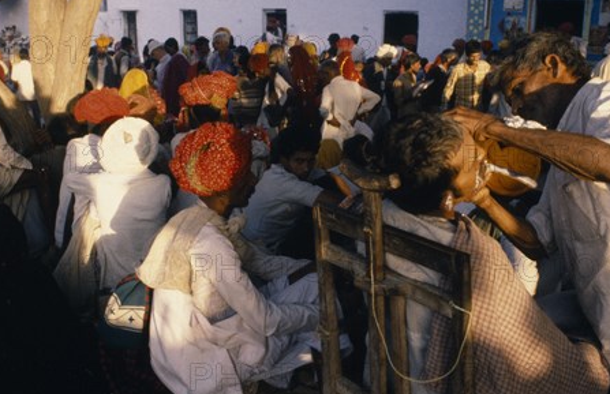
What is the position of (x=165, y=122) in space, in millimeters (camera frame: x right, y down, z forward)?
(-1520, -821, 6904)

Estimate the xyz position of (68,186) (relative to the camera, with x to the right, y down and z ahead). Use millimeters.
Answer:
(-1605, -75, 4322)

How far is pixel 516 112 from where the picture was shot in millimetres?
2773

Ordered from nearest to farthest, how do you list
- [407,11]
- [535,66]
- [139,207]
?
1. [535,66]
2. [139,207]
3. [407,11]

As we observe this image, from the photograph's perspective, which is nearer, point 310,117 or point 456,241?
point 456,241

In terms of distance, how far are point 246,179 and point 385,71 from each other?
8.74 meters

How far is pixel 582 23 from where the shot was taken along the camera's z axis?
16.7 metres

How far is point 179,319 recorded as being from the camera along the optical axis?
10.3 feet

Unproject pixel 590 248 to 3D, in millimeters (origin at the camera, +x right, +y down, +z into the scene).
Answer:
(997, 181, 2170)

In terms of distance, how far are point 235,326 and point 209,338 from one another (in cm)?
15

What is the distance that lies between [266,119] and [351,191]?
425 cm

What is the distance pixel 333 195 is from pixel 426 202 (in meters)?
1.86

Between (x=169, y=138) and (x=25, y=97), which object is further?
(x=25, y=97)

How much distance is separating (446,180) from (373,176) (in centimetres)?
27

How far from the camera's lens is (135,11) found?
2831 cm

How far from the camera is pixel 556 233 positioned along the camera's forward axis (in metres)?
2.40

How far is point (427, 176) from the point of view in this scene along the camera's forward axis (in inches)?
79.4

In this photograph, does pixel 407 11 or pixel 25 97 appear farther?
pixel 407 11

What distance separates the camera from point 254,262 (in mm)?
3584

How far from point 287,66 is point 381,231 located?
24.8ft

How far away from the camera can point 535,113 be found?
261 cm

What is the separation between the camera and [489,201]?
2.22m

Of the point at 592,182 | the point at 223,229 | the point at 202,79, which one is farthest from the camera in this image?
the point at 202,79
